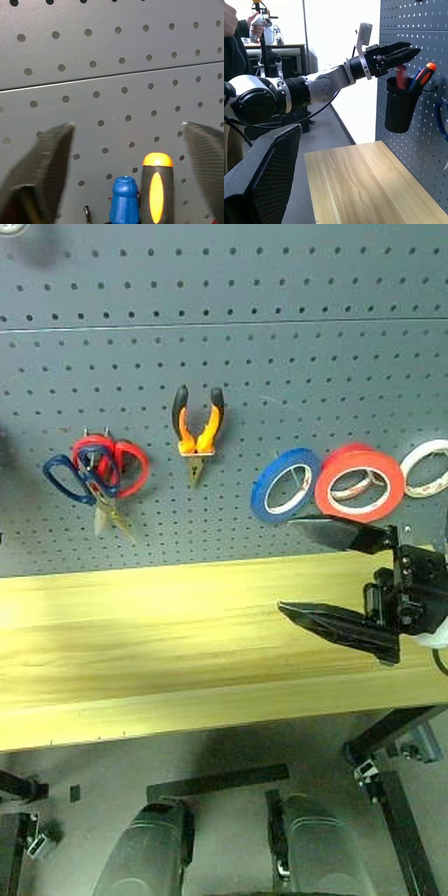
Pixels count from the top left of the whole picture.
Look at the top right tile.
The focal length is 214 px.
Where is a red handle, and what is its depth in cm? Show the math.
Position in the image: (401, 76)
Edges: (400, 65), (401, 89)
Size in pixels = √((401 - 400)² + (89 - 65)²) = 24 px
Real size ≈ 4.9 cm
Distance from the camera = focal length · real size / size in pixels = 214 · 4.9 / 24 = 43.7 cm
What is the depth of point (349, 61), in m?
0.44
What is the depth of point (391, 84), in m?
0.48
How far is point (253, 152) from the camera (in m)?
0.07
